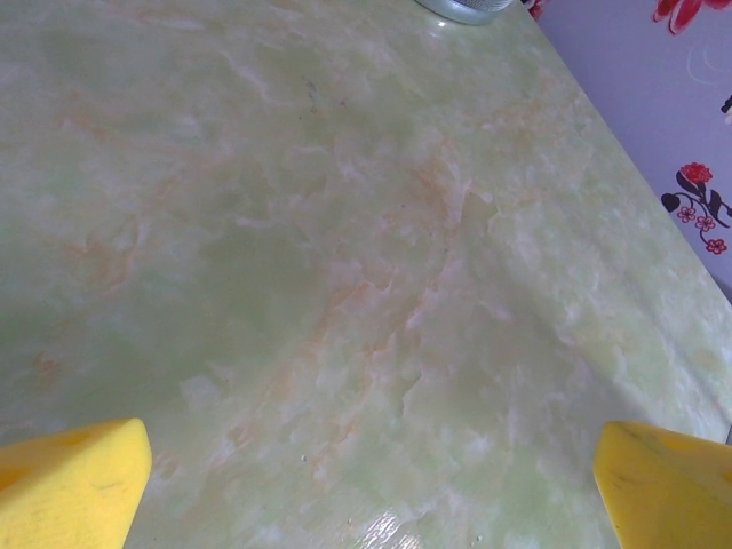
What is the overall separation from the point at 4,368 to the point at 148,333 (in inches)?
1.94

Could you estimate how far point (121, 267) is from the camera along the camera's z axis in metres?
0.195

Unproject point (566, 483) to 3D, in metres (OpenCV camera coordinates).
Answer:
(0.125, 0.130, 0.277)

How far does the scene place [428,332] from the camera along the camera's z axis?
10.51 inches

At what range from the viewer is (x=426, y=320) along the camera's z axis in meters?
0.269

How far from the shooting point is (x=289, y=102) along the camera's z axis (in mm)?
279

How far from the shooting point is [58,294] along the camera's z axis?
7.06 inches

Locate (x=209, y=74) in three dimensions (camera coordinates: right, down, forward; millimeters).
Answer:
(-90, -114, 256)

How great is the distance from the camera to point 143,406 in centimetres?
18.0

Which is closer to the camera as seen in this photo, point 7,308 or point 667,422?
point 7,308

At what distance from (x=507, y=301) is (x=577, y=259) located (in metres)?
0.105

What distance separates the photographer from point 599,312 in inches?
14.25

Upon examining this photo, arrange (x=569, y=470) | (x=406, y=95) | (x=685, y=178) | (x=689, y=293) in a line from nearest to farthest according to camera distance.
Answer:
1. (x=569, y=470)
2. (x=406, y=95)
3. (x=689, y=293)
4. (x=685, y=178)

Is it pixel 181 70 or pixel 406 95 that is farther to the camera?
pixel 406 95

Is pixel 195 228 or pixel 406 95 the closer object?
pixel 195 228

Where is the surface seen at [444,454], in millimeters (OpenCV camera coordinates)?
(42, 97, 241)

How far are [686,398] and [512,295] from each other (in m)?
0.202

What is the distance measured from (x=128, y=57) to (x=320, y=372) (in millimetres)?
193

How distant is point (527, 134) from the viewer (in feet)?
1.344

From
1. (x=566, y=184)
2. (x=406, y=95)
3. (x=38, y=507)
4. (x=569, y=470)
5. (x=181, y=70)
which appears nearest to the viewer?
(x=38, y=507)

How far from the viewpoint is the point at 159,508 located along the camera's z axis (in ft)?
0.557

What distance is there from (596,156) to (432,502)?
1.288 ft

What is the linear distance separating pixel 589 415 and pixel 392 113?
254 millimetres
